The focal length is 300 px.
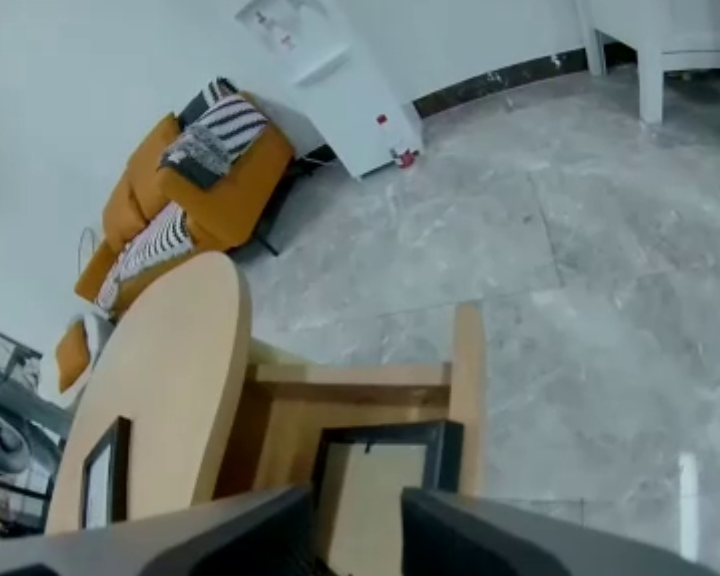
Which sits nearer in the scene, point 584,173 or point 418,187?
point 584,173

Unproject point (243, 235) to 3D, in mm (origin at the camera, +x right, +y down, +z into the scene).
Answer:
(-445, -209, 1145)

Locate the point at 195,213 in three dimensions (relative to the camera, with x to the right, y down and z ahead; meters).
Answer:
(-0.578, -0.278, 1.015)

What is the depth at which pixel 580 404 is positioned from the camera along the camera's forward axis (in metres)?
0.413

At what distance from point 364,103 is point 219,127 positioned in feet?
1.760

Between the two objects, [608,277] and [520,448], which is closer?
[520,448]

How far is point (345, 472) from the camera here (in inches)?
7.36

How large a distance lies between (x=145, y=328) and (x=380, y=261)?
64.3 centimetres

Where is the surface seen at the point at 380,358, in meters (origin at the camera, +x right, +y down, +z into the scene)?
(0.047, 0.163, 0.692)

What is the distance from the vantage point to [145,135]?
1425 millimetres

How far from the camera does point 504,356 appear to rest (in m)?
0.537

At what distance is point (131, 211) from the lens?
1.551 metres

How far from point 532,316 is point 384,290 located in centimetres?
38.1

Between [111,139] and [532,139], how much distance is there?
2071mm

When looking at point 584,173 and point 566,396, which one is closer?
point 566,396

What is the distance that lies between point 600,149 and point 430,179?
519mm

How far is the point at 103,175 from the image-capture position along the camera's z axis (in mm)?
1629

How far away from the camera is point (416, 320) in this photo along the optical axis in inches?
27.54

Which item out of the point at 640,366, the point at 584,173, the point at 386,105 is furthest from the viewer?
the point at 386,105

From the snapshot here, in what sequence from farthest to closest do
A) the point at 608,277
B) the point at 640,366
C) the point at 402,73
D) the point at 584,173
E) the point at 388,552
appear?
the point at 402,73 → the point at 584,173 → the point at 608,277 → the point at 640,366 → the point at 388,552

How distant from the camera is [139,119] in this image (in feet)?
4.423

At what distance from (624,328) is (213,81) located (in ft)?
5.571

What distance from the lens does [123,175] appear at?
153.5 centimetres
